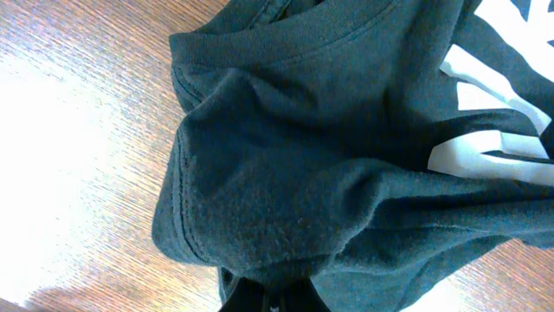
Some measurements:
The surface at [162, 290] appears at a camera distance of 190 millimetres.
The camera sees the surface at [414, 130] at a depth of 166 millimetres.
Measured from the camera, the surface at [111, 230] sits behind the surface at [200, 66] by 27 millimetres.
The real-world distance between the surface at [414, 130] and the surface at [111, 230] is approximately 198 millimetres.
The surface at [492, 202] and the surface at [422, 208] sit about 42 millimetres from each other.
